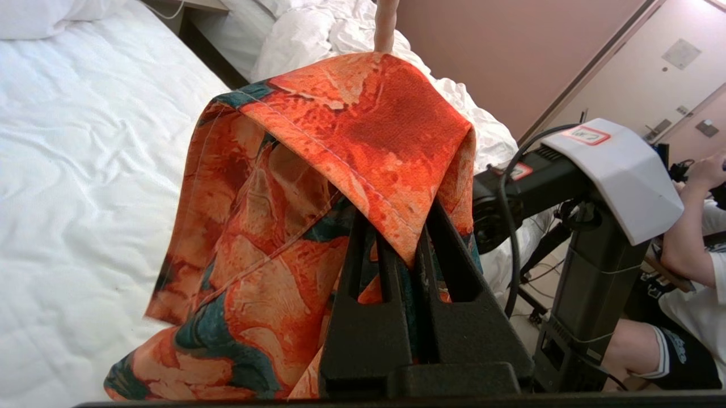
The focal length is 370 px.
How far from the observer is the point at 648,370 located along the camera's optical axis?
112.3 centimetres

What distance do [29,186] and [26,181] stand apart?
1.1 cm

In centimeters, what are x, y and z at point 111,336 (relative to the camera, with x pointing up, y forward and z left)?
(-14.8, 42.5, 29.5)

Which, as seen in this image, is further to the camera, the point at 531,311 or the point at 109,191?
the point at 531,311

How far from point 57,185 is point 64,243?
11.0 centimetres

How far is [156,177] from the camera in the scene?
24.85 inches

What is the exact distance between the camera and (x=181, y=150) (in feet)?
2.30

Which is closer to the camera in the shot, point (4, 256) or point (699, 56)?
point (4, 256)

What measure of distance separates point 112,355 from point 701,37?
4576mm

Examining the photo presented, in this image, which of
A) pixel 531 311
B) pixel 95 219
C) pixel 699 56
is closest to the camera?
pixel 95 219

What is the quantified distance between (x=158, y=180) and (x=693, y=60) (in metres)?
4.44

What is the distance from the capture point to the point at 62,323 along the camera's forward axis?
1.345 feet

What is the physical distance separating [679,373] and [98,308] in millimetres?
1498

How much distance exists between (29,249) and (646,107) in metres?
4.57

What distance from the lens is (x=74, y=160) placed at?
57.6 cm

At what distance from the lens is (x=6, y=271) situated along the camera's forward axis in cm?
42.6

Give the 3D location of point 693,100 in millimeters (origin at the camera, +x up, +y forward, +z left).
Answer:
(1033, 3435, -3110)

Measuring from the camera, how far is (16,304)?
40.4 cm

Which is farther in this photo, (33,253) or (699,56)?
(699,56)

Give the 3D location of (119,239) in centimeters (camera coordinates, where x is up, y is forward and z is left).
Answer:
(-4.3, 52.1, 35.0)

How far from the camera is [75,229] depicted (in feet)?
1.64

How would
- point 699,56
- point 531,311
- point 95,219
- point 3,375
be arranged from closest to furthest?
1. point 3,375
2. point 95,219
3. point 531,311
4. point 699,56

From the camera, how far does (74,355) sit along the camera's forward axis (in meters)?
0.40
